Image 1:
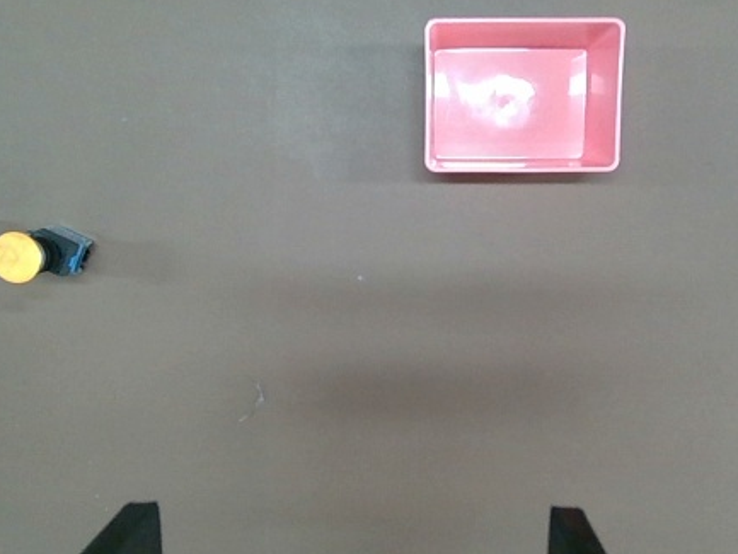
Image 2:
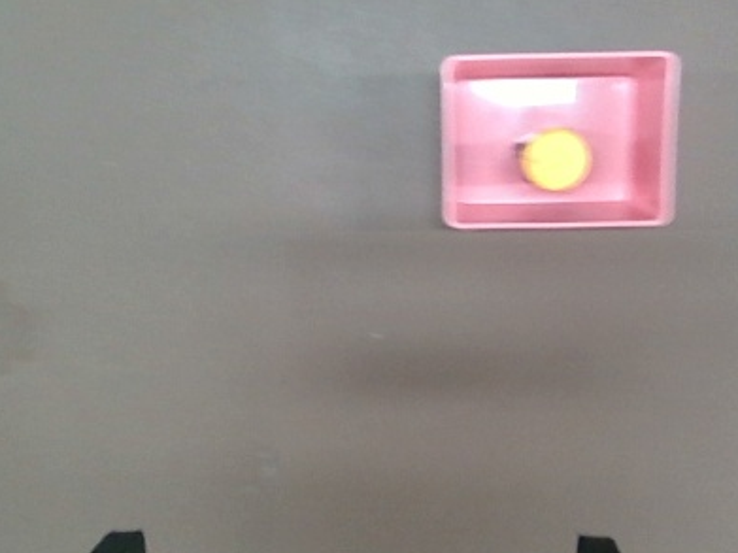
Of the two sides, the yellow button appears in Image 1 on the left.
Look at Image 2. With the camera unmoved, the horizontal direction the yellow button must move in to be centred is left.
